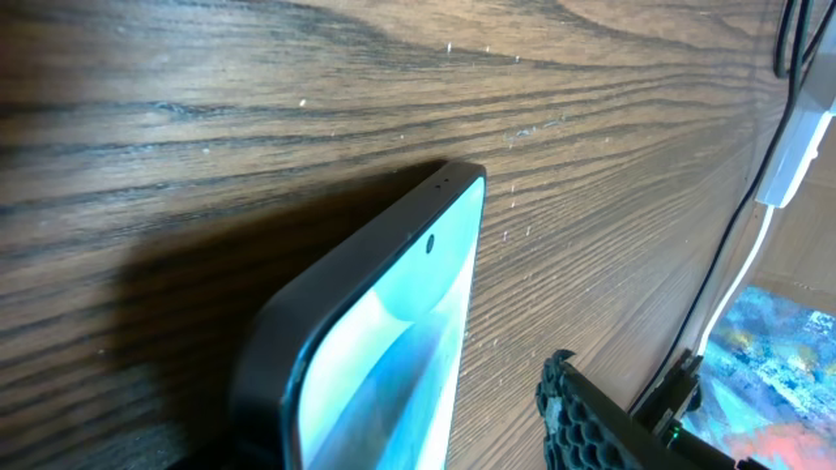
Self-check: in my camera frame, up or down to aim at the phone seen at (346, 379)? up
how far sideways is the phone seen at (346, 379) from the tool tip 0.3 inches left
